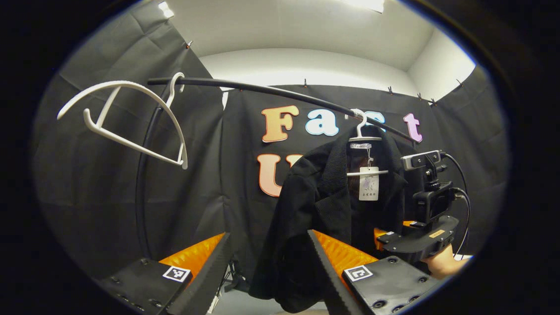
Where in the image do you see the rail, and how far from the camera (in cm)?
[275, 91], 31.5 cm

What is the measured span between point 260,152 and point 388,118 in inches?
39.20

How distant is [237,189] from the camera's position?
3.513 feet

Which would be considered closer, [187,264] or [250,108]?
[187,264]

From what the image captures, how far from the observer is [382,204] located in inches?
11.75

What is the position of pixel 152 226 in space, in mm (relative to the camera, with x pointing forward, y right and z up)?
(478, -568, -351)

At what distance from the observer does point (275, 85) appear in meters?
1.256

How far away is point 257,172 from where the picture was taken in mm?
1074

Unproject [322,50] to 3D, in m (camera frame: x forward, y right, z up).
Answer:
(1.896, 0.700, 1.908)

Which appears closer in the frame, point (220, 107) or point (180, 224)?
point (180, 224)

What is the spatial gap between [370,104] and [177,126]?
1239 millimetres

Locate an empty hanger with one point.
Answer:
[125, 122]

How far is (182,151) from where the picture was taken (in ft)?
1.198

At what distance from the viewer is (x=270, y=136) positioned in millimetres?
1109

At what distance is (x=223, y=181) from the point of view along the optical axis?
41.74 inches

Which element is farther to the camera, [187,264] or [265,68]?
[265,68]

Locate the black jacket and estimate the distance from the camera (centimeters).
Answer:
(319, 214), 31.5 centimeters

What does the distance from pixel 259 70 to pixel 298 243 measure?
6.625ft

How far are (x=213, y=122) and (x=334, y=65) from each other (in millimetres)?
1800

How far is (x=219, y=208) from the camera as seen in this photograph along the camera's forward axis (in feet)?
3.174
